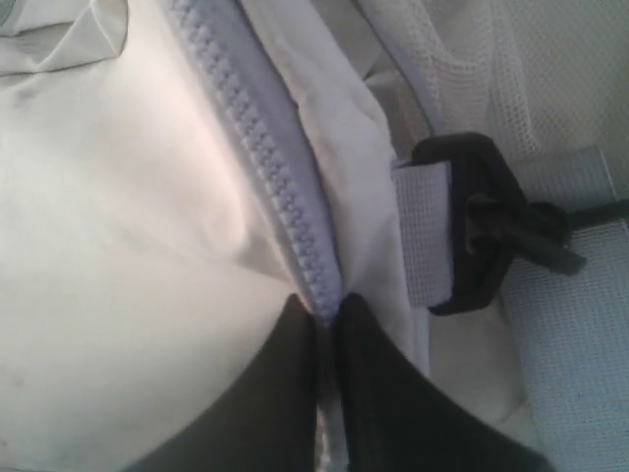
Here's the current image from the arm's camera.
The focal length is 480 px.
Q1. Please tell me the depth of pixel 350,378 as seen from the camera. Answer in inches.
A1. 3.2 inches.

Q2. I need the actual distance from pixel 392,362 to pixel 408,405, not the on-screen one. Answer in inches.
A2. 0.5 inches.

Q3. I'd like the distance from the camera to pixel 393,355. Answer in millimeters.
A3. 88 millimeters.

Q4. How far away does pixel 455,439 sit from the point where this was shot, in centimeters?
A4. 6.2 centimeters.

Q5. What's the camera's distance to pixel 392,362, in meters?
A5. 0.085 meters.

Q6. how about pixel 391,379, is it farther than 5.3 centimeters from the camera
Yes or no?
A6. Yes.

